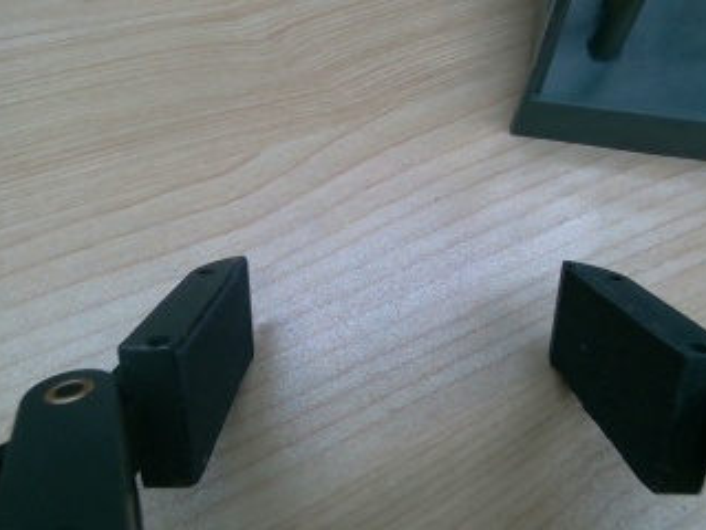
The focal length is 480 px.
Query: How far is the spot at pixel (x=693, y=25) from me, looking through this camera?
Result: Roughly 0.130 m
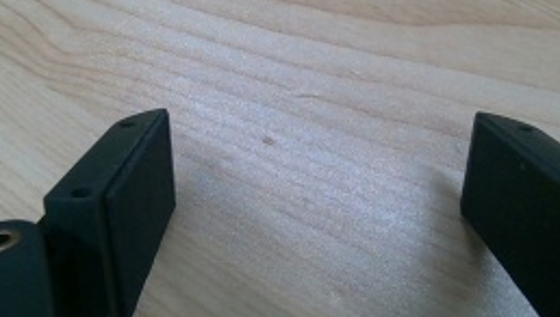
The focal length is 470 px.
Query: How far is the spot at pixel (x=129, y=68) from me, looking through this camera?
Result: Roughly 0.121 m
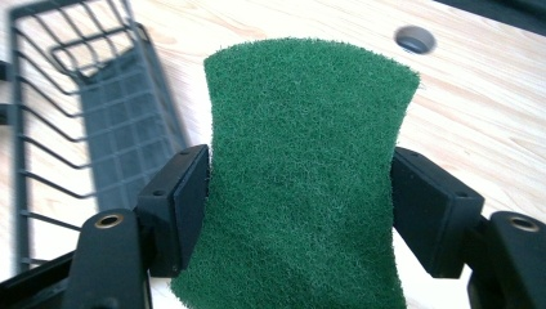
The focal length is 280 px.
Query: How far is the spot at pixel (x=397, y=192) from me, looking through this camera?
Result: Roughly 0.088 m
